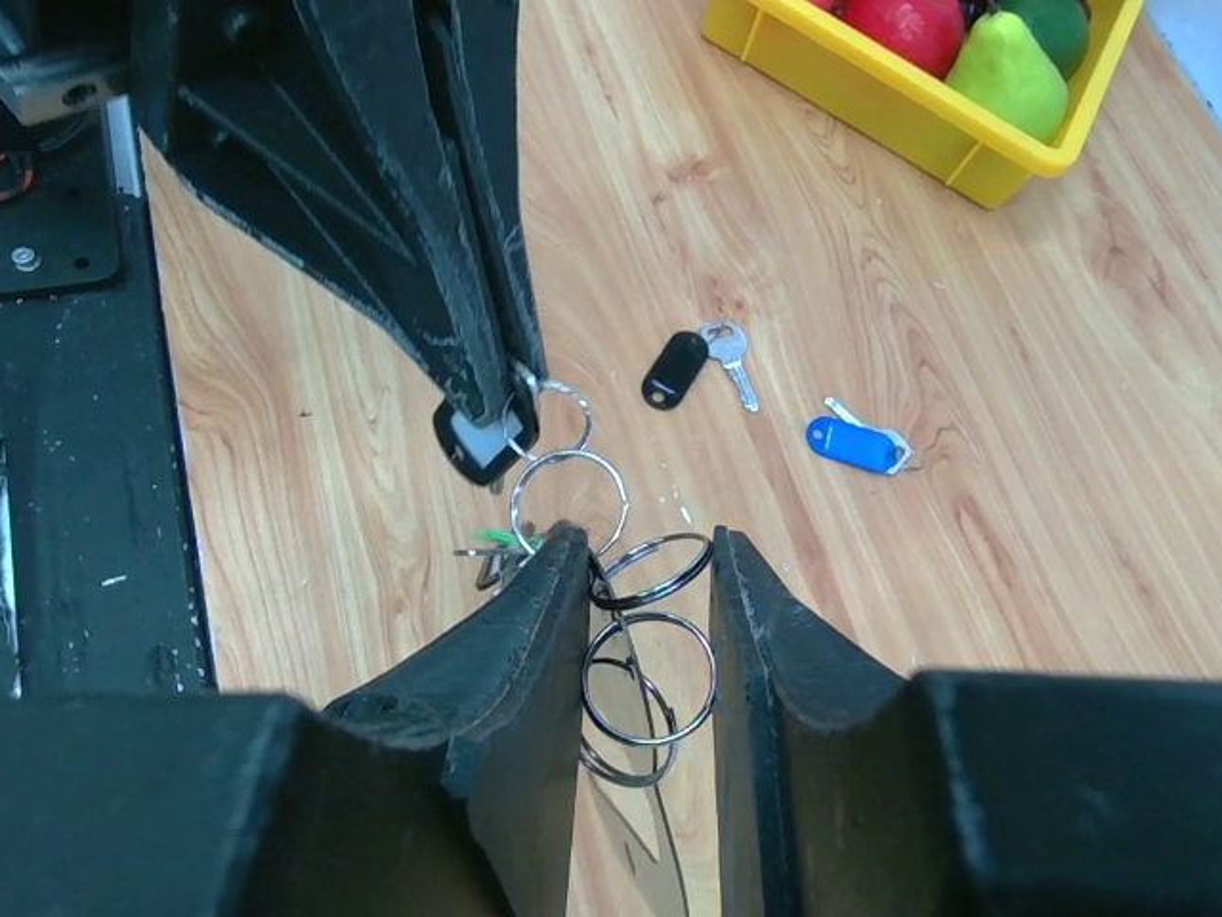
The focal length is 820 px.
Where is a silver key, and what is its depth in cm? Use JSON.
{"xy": [724, 335], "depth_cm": 43.6}
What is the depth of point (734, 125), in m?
0.496
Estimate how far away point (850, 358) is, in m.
0.449
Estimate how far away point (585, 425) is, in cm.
39.9
